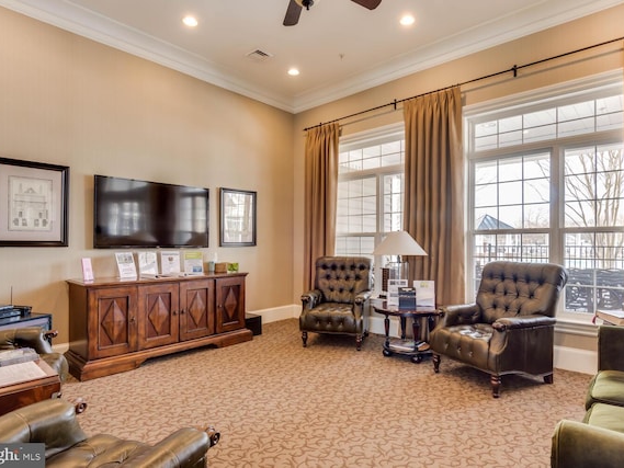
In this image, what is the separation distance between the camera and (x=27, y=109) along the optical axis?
371 centimetres

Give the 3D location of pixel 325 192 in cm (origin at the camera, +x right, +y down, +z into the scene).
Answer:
(20, -63, 568)

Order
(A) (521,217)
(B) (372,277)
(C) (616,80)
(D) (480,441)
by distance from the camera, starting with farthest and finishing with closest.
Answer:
1. (B) (372,277)
2. (A) (521,217)
3. (C) (616,80)
4. (D) (480,441)

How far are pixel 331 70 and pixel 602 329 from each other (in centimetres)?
439

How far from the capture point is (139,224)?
14.4ft

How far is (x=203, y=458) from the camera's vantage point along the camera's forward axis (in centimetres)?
136

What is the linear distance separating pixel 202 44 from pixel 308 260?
10.7ft

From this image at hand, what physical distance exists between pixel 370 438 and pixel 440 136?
11.3 feet

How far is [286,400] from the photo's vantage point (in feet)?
9.88

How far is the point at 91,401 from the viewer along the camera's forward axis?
3011 millimetres

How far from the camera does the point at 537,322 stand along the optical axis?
315cm

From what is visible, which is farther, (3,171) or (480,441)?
(3,171)

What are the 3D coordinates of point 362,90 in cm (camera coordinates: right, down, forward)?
(74, -209, 541)

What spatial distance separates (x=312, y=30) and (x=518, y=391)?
4.20 metres

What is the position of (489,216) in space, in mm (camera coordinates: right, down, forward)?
(2092, -207, 4348)

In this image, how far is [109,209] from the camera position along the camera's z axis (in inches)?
164

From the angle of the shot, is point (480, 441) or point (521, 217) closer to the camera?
point (480, 441)

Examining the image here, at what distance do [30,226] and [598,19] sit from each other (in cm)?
580

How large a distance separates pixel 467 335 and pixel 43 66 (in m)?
4.86

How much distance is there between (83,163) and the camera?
4.05 m

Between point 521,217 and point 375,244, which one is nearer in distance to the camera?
point 521,217

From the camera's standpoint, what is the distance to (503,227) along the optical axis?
13.9 feet

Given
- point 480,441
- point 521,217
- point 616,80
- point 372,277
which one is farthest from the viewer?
point 372,277
